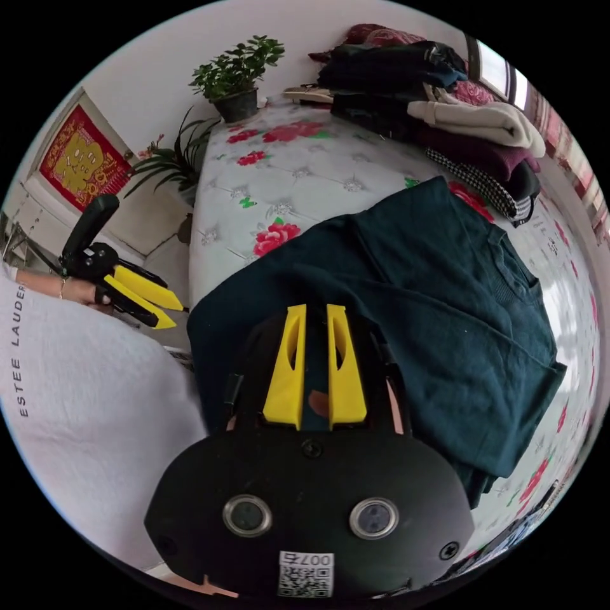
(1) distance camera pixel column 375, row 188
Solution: Pixel column 375, row 188 appears at a camera distance of 24.3 cm.
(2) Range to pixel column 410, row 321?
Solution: From the look of it, pixel column 410, row 321 is 16.3 cm from the camera.
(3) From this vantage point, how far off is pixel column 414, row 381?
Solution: Pixel column 414, row 381 appears at a camera distance of 14.1 cm.
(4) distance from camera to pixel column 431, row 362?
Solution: The estimated depth of pixel column 431, row 362 from the camera is 14.6 cm.
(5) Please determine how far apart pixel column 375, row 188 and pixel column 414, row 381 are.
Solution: A string stretched from pixel column 375, row 188 to pixel column 414, row 381 would measure 28.8 cm.
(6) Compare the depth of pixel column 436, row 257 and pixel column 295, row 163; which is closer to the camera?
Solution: Between pixel column 295, row 163 and pixel column 436, row 257, the nearer to the camera turns out to be pixel column 436, row 257.
